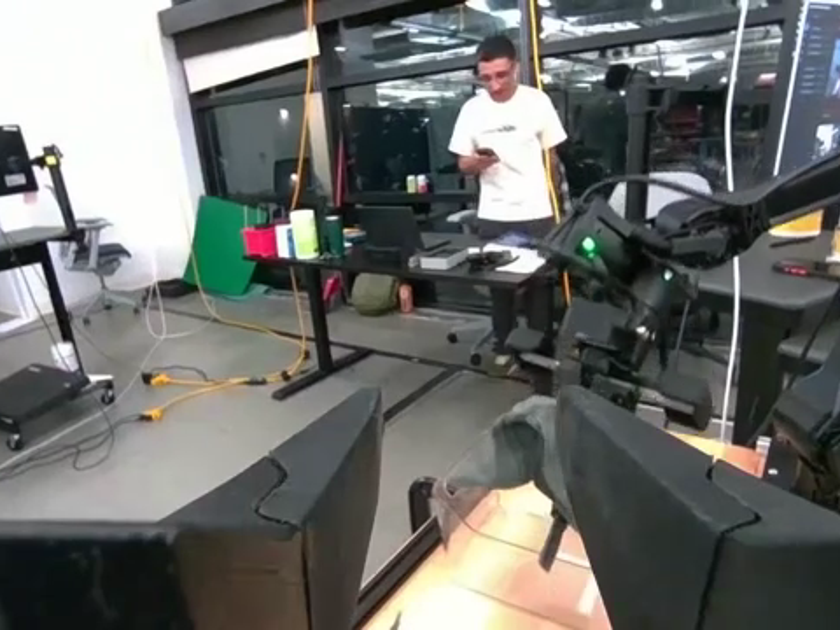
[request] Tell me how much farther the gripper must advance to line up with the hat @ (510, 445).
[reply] Close to 35.9 centimeters.
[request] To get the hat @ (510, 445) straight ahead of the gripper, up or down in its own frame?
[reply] You'd move down.
